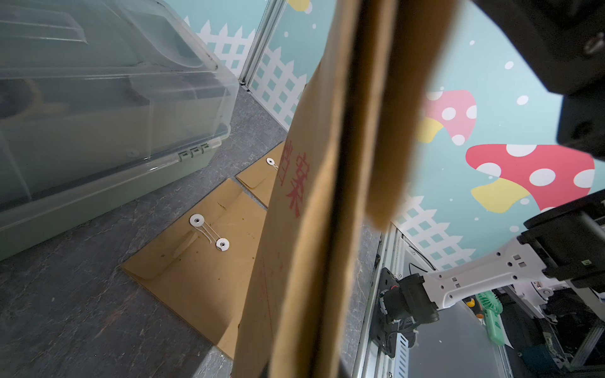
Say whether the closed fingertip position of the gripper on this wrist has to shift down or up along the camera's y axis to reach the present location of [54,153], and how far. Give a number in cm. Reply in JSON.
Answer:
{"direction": "up", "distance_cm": 7.7}

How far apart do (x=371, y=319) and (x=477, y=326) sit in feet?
1.749

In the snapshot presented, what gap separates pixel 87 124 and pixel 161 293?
0.231 m

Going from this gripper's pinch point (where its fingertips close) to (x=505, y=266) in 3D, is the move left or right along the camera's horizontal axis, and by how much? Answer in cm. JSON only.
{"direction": "right", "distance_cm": 34.3}

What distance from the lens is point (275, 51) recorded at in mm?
726

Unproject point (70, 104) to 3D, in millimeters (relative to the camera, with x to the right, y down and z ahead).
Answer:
(-211, -66, 189)

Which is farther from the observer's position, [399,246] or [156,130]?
[399,246]

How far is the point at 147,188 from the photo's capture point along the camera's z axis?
0.346m

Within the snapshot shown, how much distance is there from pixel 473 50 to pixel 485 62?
0.040 metres

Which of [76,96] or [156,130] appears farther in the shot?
[156,130]

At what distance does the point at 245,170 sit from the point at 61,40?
1.152 feet

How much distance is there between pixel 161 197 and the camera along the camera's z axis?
1.262 feet

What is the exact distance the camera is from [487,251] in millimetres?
687

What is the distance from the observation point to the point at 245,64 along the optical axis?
754 millimetres

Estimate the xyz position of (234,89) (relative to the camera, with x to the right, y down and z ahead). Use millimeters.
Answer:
(-116, -145, 349)

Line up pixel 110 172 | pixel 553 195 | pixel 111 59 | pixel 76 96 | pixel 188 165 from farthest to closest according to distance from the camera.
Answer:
pixel 553 195, pixel 188 165, pixel 110 172, pixel 111 59, pixel 76 96

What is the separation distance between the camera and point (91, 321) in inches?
10.21

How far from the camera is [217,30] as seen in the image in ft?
1.861

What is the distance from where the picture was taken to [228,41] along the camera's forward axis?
0.623 m

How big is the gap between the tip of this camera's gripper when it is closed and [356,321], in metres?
0.462

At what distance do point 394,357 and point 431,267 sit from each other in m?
0.412

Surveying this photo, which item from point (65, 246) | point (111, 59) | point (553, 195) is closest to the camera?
point (111, 59)

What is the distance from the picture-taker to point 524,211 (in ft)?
1.956

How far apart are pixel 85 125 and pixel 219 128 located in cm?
19.2

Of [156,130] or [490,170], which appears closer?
[156,130]

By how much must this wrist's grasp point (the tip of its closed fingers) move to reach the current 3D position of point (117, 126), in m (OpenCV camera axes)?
(-0.203, -0.108, 0.132)

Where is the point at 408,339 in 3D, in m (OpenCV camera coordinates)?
(0.257, 0.362, 0.525)
